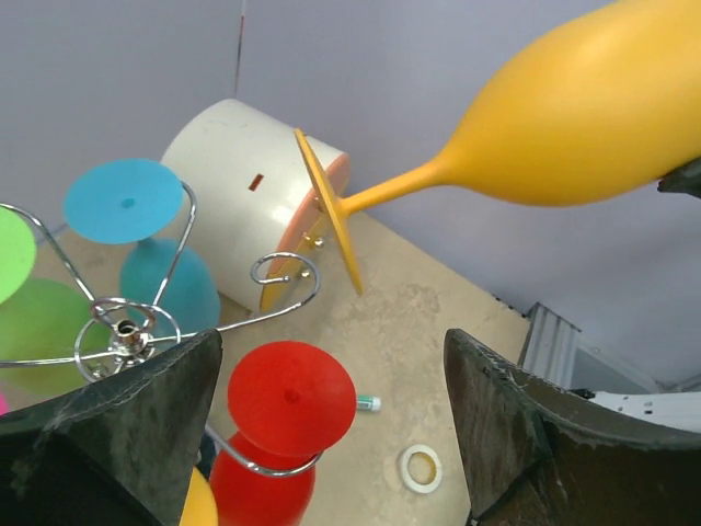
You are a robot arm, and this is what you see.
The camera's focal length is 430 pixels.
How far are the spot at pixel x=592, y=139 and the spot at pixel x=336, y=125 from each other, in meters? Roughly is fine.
0.69 m
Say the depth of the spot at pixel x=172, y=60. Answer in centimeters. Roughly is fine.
67 cm
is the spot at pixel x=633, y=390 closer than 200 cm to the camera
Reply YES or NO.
YES
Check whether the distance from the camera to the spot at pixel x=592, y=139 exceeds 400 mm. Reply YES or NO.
NO
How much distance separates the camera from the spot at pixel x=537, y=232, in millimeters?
744 mm
